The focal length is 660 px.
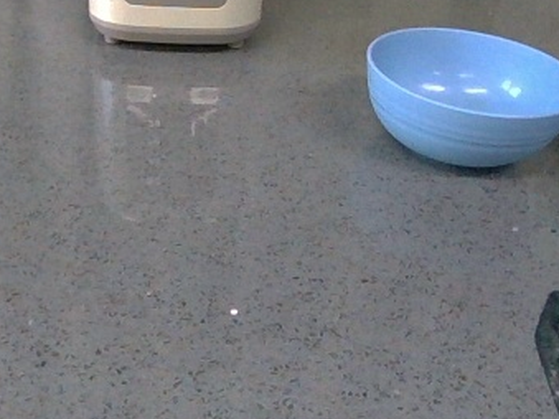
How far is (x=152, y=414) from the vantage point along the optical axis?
259 mm

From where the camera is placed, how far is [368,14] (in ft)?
2.302

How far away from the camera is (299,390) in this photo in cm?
27.9

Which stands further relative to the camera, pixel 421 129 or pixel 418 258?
pixel 421 129

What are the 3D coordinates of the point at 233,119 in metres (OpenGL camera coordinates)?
(-0.034, 0.065, -0.471)

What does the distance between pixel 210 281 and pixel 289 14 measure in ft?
1.411

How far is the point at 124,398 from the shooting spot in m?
0.264

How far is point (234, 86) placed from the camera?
517mm

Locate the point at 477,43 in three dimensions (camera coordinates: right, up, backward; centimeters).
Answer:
(14.3, 12.1, -49.5)

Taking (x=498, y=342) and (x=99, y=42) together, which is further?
(x=99, y=42)

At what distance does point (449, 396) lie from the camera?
287 mm

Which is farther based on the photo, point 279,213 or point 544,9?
point 544,9

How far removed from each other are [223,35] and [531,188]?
27.1 cm

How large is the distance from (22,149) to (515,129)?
0.992 ft

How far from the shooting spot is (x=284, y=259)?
0.348 metres

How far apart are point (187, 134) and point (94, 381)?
0.714 ft

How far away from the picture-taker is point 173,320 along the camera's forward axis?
30.3 centimetres

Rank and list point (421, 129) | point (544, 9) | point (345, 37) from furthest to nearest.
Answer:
1. point (544, 9)
2. point (345, 37)
3. point (421, 129)

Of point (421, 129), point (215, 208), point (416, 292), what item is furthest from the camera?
point (421, 129)

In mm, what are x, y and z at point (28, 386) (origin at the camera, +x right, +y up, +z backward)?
(-102, -73, -262)

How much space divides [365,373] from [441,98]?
0.269m

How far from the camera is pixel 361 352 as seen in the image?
0.301 metres

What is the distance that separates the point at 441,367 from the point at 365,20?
0.461 m
